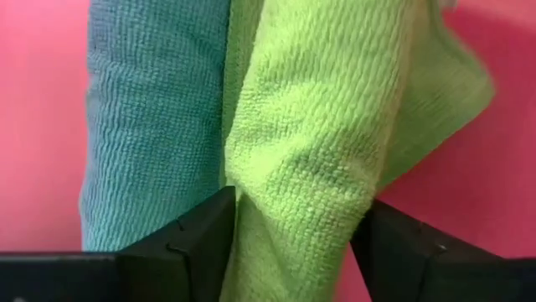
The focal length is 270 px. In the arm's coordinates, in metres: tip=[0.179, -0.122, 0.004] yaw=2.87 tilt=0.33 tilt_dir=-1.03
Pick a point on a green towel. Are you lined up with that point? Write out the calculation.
Green towel: pixel (356, 85)
Where the gripper would land: (295, 200)
Error right in the picture: about 0.021 m
Error up in the picture: about 0.042 m
Picture right, in the arm's axes = (cos(yaw), sin(yaw)) = (cos(2.87), sin(2.87)) = (-0.963, 0.268)
Picture up, in the arm's axes = (-sin(yaw), cos(yaw)) = (-0.268, -0.963)
Move = error right * picture right + error up * picture up = 0.021 * (-0.963, 0.268) + 0.042 * (-0.268, -0.963) = (-0.031, -0.035) m
New position = tip + move = (0.179, -0.122) + (-0.031, -0.035) = (0.148, -0.157) m
Length of the move = sqrt((-0.031)^2 + (-0.035)^2) = 0.047 m
Lined up (within 0.02 m)? 0.047 >= 0.02, so no
